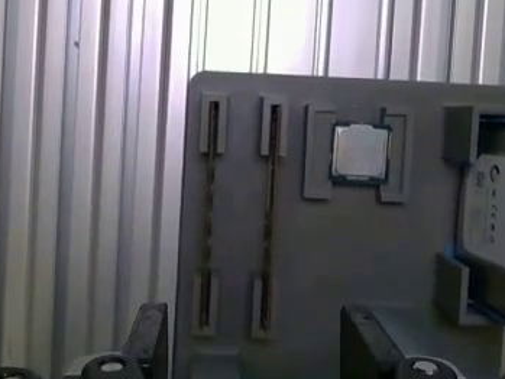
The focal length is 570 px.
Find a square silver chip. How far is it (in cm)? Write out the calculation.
Pixel: (359, 143)
Edge pixels: (358, 183), (362, 125)
Span in the image = √((362 - 358)² + (183 - 125)²) = 58 px
True span ≈ 3.5 cm
Depth = focal length · true span / span in the image = 570 · 3.5 / 58 = 34.4 cm
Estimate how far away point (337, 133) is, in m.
0.343
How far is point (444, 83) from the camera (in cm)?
35.8
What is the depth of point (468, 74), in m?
0.359
